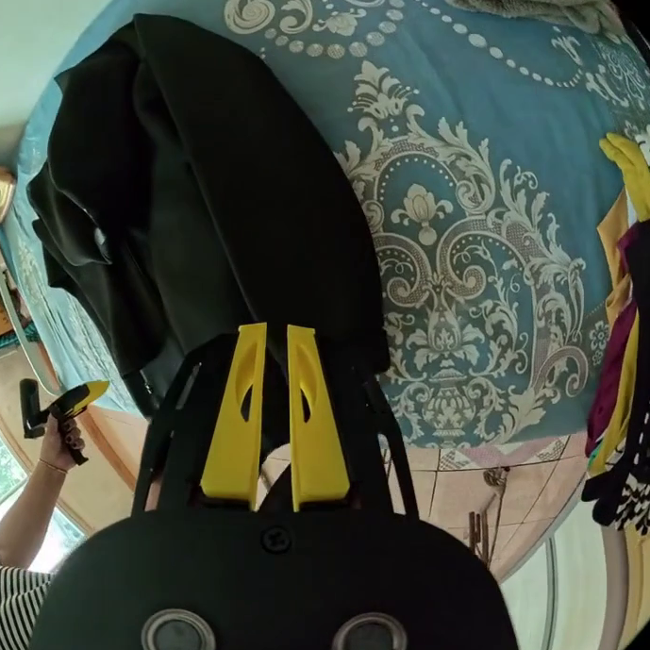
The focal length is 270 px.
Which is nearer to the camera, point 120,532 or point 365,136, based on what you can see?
point 120,532

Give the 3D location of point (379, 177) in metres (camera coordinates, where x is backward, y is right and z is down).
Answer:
(-0.222, 0.053, -0.132)

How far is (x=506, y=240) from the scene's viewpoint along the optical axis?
20.9 cm

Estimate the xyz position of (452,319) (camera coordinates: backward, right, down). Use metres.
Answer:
(-0.251, 0.126, -0.006)

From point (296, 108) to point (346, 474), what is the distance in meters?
0.264

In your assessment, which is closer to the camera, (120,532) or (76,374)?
(120,532)

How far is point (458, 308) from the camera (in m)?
0.245

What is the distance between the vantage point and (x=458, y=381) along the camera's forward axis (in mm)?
273

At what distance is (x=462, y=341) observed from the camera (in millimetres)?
256

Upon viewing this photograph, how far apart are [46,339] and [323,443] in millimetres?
1034

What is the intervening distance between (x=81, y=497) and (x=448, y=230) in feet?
11.329

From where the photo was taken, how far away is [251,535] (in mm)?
42

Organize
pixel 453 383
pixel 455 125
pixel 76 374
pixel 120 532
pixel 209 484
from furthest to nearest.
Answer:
pixel 76 374 → pixel 453 383 → pixel 455 125 → pixel 209 484 → pixel 120 532

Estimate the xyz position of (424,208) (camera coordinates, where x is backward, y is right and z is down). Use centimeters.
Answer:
(-22.2, 9.1, -10.4)

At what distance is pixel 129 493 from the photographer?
6.964 ft

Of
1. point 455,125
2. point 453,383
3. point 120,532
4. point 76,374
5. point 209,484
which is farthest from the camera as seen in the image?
point 76,374

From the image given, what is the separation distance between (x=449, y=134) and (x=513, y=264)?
5.01 inches

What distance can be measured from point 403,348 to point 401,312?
39mm

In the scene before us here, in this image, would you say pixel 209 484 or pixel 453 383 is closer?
pixel 209 484

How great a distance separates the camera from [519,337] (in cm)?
23.7

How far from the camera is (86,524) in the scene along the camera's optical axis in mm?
1539

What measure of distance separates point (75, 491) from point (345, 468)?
3.335 metres

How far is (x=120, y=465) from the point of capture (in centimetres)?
212.7
